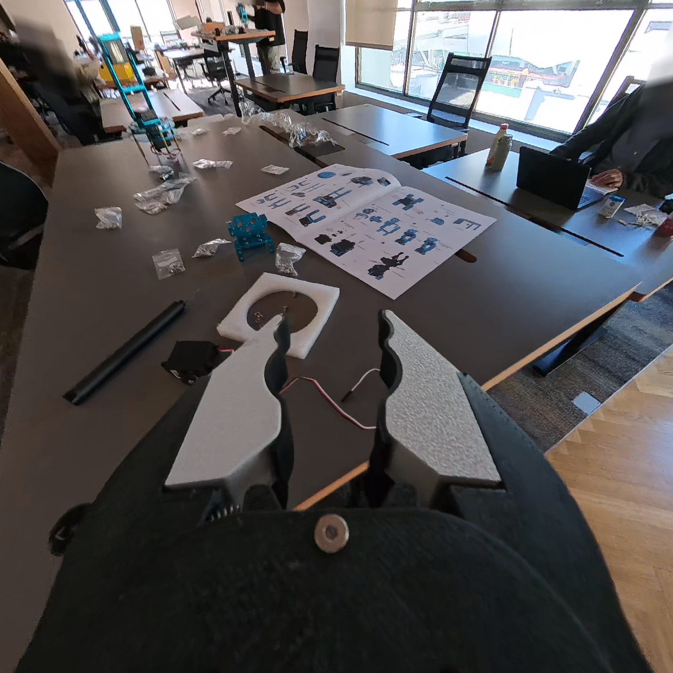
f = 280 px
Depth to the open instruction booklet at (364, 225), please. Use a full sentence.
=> Along the camera's viewing axis, the open instruction booklet at (364, 225) is 0.500 meters out.
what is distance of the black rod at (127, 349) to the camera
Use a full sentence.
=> Relative to the camera, the black rod at (127, 349) sits at a depth of 0.324 meters.
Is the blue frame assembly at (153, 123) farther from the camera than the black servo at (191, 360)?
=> Yes
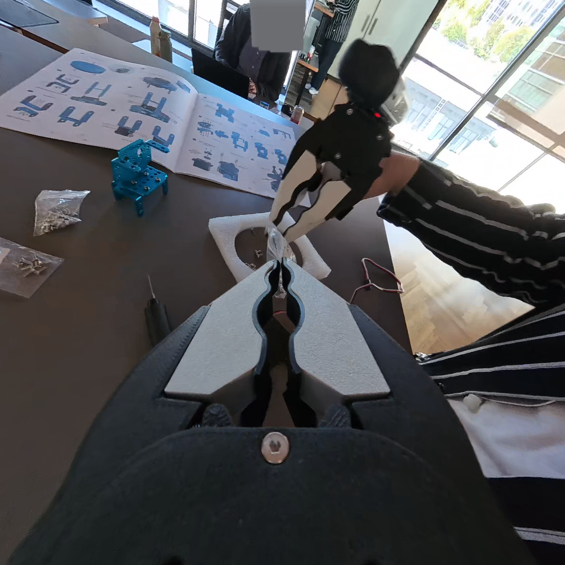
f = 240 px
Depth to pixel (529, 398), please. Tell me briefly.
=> Along the camera's viewing axis, pixel (529, 398) is 0.203 meters out.
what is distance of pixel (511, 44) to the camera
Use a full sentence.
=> Relative to the camera, pixel (511, 44) sits at a depth of 2.434 meters.
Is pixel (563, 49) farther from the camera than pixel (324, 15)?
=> No
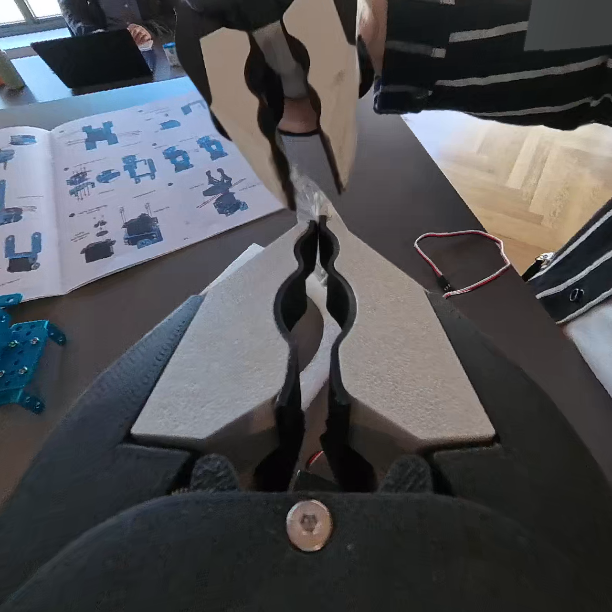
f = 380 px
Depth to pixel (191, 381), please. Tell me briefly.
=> Along the camera's viewing axis, pixel (191, 381) is 0.078 meters out.
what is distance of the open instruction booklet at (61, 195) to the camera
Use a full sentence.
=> Relative to the camera, the open instruction booklet at (61, 195) sits at a depth of 0.393 meters.
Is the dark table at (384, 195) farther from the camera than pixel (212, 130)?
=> No
